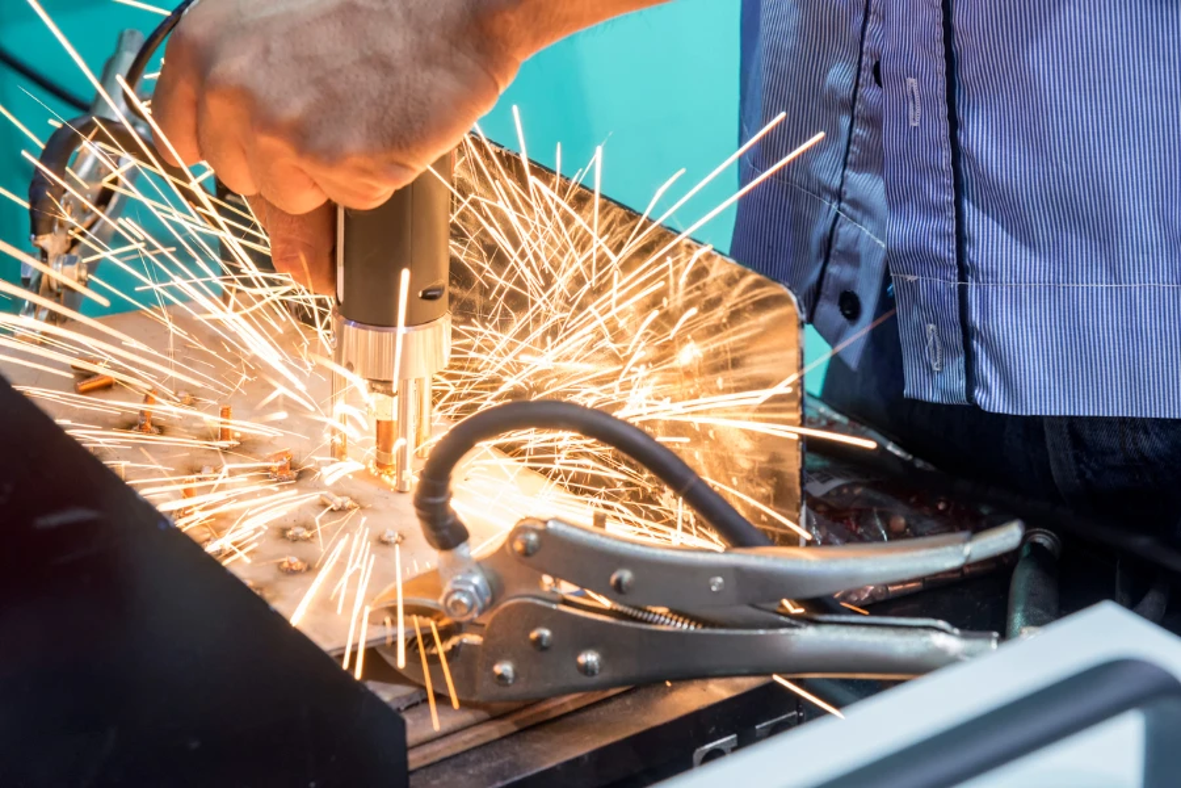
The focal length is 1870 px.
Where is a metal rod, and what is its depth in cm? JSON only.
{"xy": [404, 435], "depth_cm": 79.6}
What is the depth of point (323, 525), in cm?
79.9
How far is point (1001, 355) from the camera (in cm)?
84.8
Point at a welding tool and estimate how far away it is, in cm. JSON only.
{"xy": [658, 590], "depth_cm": 64.9}
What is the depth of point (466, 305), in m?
0.969
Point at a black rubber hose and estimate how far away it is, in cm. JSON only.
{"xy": [578, 423], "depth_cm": 64.4}
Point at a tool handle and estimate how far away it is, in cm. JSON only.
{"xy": [396, 254], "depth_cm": 73.6}
